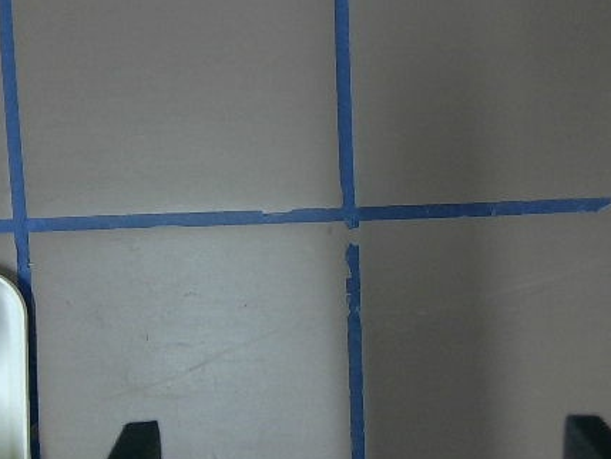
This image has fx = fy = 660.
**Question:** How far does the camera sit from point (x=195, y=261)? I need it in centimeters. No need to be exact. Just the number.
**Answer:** 49

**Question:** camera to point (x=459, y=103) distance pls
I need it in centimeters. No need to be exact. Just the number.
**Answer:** 47

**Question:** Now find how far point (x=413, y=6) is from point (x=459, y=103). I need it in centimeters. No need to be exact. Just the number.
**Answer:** 8

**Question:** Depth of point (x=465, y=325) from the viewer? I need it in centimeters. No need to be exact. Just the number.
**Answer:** 49

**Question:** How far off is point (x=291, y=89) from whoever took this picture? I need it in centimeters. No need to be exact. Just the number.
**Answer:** 47

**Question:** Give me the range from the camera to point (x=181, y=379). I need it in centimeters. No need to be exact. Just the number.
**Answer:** 50

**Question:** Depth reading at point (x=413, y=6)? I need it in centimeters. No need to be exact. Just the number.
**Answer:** 46

